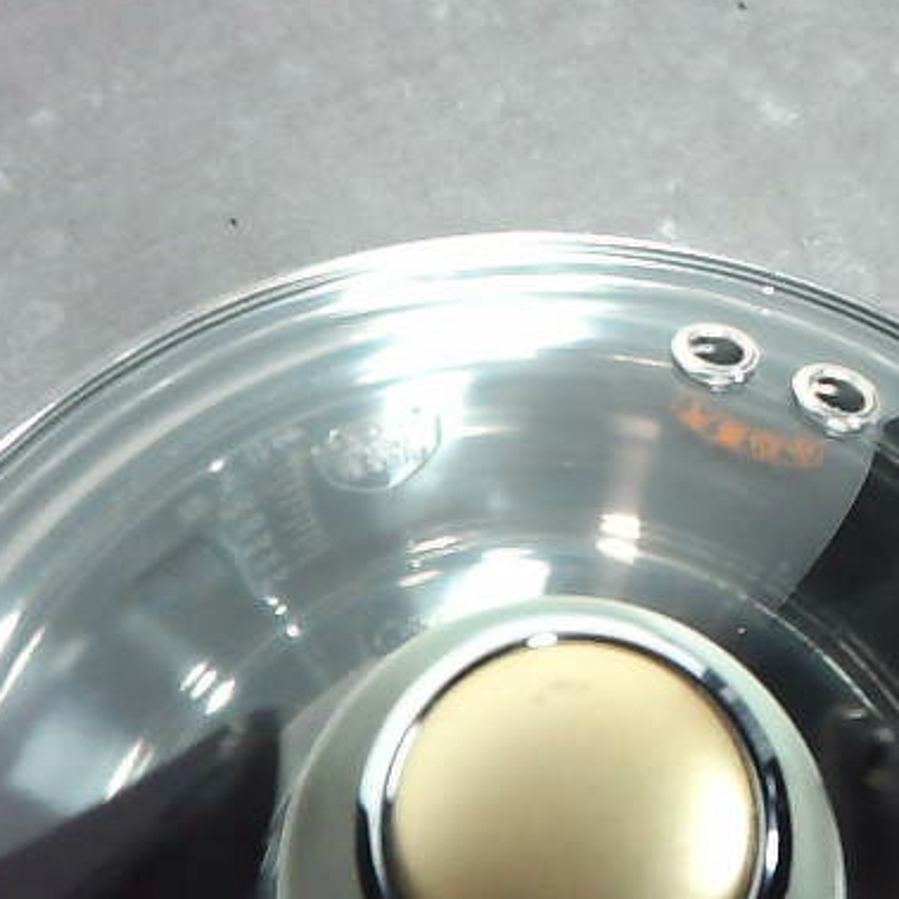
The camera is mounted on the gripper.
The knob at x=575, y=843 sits 2 centimetres from the gripper's fingertips.
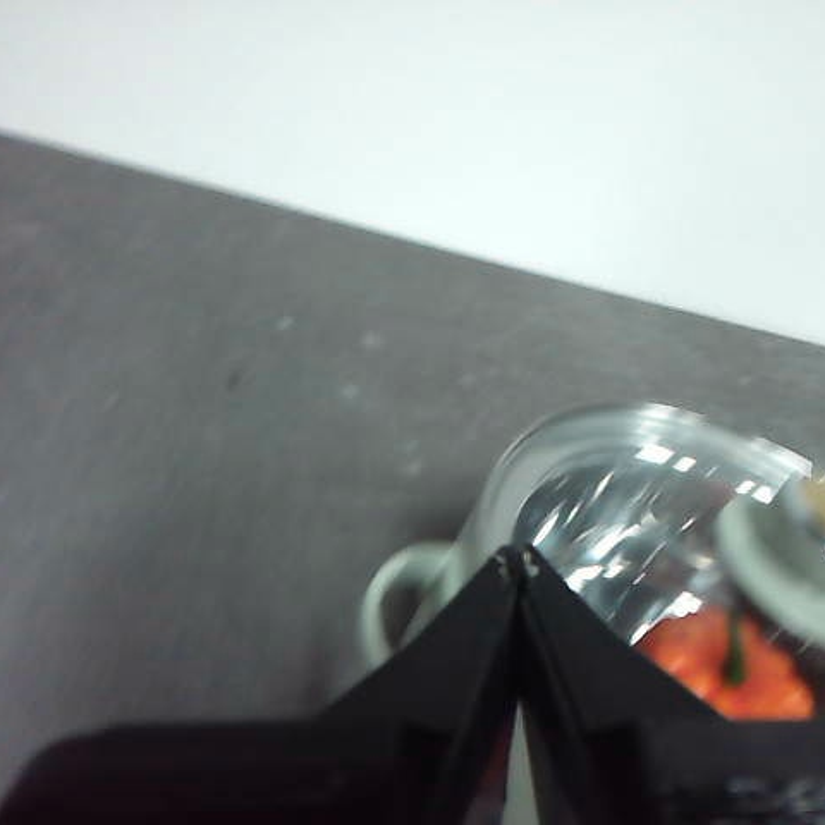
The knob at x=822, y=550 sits 17 centimetres from the gripper's fingertips.
